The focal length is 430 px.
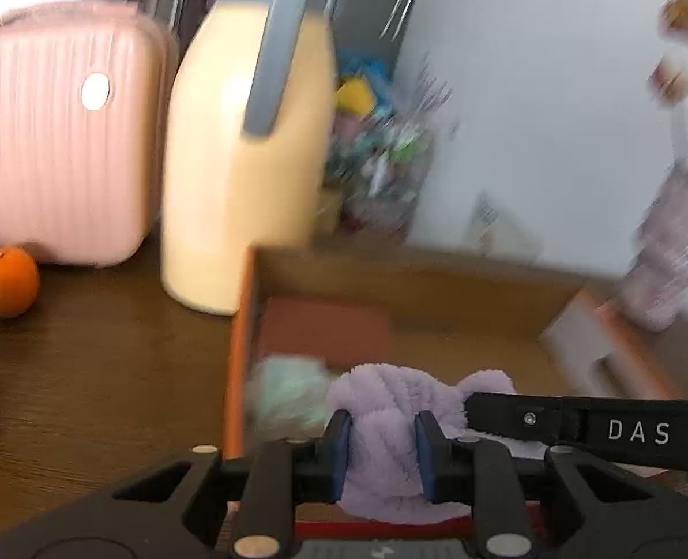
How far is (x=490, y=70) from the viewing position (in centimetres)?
149.8

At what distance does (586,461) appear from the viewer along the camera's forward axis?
7.7cm

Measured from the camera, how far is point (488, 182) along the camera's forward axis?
1.466 meters

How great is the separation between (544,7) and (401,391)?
5.075ft

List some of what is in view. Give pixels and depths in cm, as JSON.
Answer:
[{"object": "open cardboard box", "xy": [428, 287], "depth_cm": 37.2}, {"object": "dark wooden table", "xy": [88, 368], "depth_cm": 27.9}, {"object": "pink case", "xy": [36, 137], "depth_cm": 28.6}, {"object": "cream jug", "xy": [238, 160], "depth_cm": 29.8}, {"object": "pale mint plush", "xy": [287, 394], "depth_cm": 23.1}]

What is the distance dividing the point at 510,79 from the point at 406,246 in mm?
1187

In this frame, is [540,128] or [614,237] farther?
[540,128]

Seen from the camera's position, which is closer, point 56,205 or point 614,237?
point 56,205

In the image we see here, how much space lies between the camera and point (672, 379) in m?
0.416

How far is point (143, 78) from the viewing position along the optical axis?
295 millimetres

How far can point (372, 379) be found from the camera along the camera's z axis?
6.01 inches

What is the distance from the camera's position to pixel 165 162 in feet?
1.069

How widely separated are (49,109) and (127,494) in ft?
1.135

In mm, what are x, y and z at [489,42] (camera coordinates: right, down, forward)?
(568, -989, 1514)

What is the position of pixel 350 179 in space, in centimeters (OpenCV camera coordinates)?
(3.2, -54.4, 230.1)

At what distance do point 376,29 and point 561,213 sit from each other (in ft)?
6.921

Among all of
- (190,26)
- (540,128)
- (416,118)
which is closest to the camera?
(540,128)

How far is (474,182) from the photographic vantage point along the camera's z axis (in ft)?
5.107
